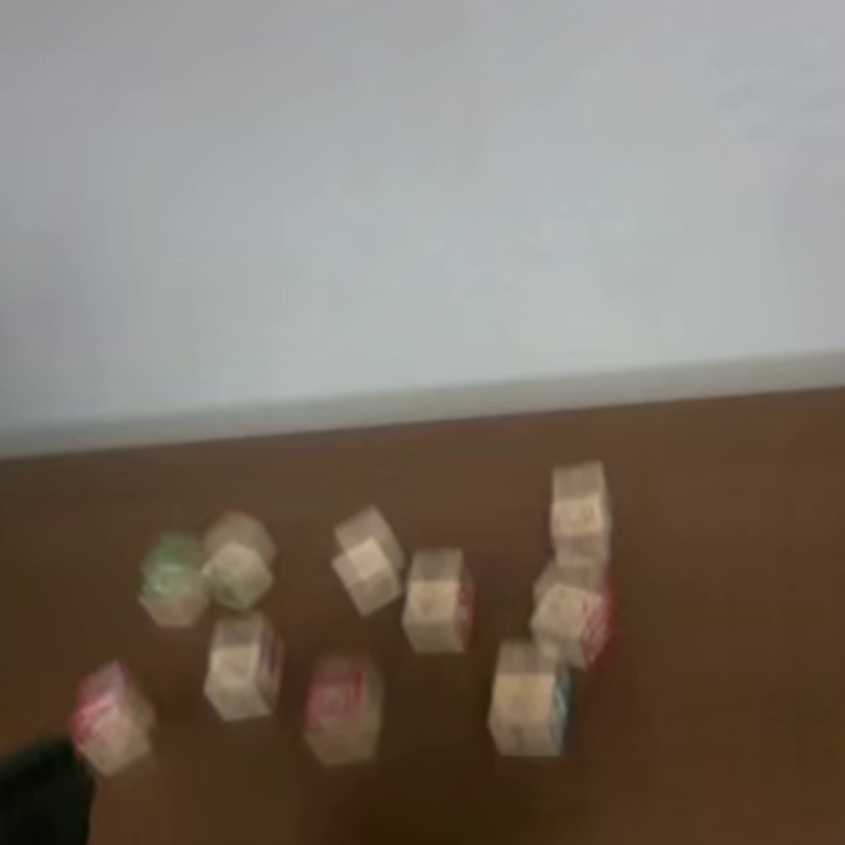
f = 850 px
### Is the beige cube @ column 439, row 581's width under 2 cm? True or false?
False

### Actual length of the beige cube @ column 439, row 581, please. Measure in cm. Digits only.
5.8

